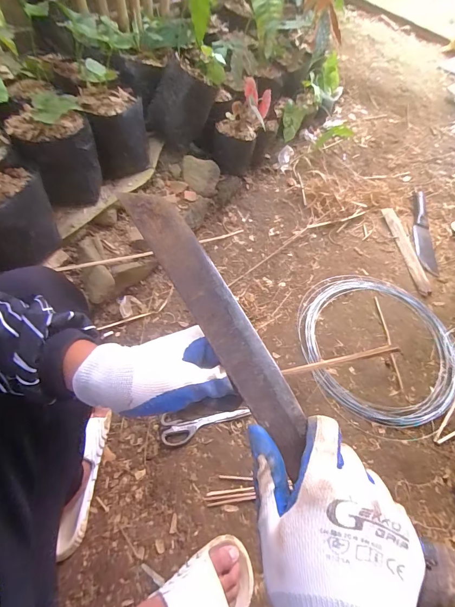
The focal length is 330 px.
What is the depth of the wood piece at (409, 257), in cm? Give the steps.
Opposite edges: (387, 208), (428, 296)
True size across the line of sight ≈ 28.2 cm
Size in pixels = √((428 − 387)² + (296 − 208)²) = 97 px
Depth = focal length × true size / size in pixels = 330 × 28.2 / 97 = 95.9 cm
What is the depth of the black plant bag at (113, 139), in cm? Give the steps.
Opposite edges: (93, 110), (111, 181)
True size across the line of sight ≈ 18.6 cm
Size in pixels = √((111 − 93)² + (181 − 110)²) = 73 px
Depth = focal length × true size / size in pixels = 330 × 18.6 / 73 = 84.1 cm
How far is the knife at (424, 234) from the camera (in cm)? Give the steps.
Opposite edges: (415, 192), (430, 274)
True size across the line of sight ≈ 26.3 cm
Size in pixels = √((430 − 415)² + (274 − 192)²) = 83 px
Depth = focal length × true size / size in pixels = 330 × 26.3 / 83 = 104.6 cm
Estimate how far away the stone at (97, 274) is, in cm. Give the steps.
Opposite edges: (82, 239), (106, 302)
True size across the line of sight ≈ 16.6 cm
Size in pixels = √((106 − 82)² + (302 − 239)²) = 67 px
Depth = focal length × true size / size in pixels = 330 × 16.6 / 67 = 81.8 cm
